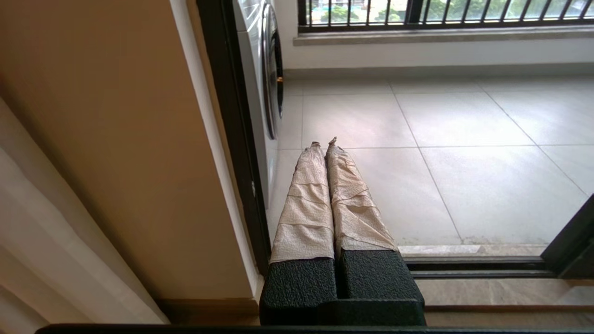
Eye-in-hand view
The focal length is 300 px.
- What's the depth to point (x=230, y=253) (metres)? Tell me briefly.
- Around 0.774 m.
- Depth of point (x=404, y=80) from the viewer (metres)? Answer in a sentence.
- It's roughly 2.142 m from the lens.
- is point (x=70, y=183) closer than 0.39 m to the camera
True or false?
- false
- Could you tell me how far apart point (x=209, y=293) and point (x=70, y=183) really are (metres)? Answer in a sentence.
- I'd say 0.500 m.
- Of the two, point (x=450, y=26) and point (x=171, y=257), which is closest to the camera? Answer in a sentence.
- Point (x=171, y=257) is nearer the lens.
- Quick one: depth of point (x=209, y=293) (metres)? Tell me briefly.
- About 0.927 m from the camera.
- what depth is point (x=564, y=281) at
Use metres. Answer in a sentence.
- I'd estimate 0.985 m.
